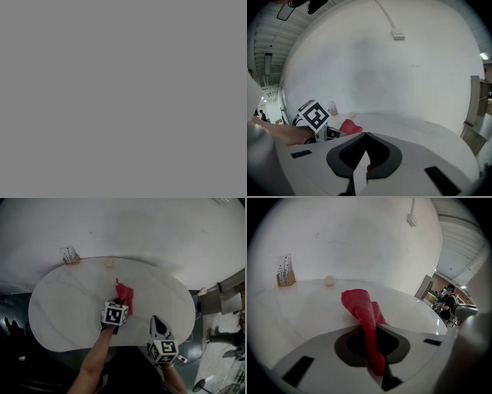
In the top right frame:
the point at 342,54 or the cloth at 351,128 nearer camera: the cloth at 351,128
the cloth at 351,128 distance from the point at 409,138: 25.1 centimetres
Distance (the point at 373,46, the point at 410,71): 31.5 centimetres
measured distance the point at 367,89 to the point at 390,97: 17.4 centimetres
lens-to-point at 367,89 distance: 46.0 centimetres
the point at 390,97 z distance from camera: 43.2 centimetres
